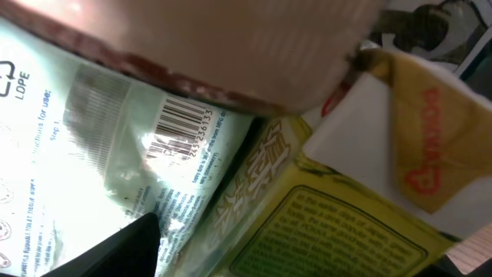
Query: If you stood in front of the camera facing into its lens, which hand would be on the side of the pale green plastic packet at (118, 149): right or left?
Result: right
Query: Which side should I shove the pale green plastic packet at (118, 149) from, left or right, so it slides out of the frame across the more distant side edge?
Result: left
